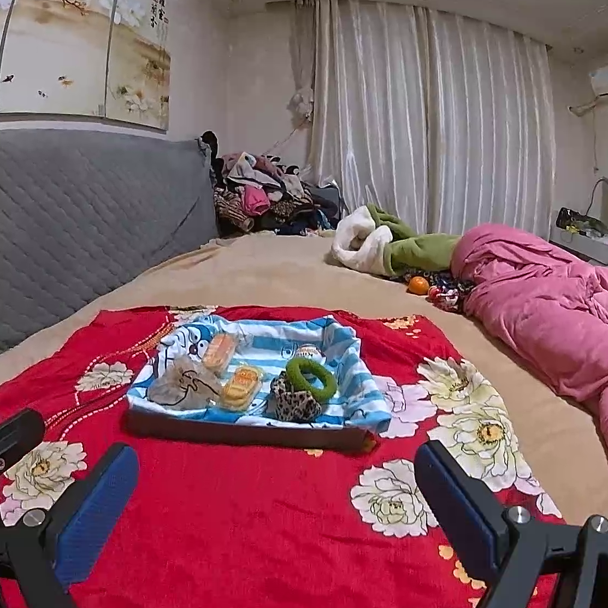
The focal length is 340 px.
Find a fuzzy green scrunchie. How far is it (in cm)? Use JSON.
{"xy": [298, 366], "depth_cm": 43.8}
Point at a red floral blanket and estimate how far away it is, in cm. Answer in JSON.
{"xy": [249, 561], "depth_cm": 24.2}
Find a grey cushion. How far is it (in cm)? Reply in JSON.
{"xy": [95, 218], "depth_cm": 91.3}
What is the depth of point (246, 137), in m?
2.36
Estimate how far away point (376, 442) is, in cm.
38.4
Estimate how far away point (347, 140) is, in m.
2.20
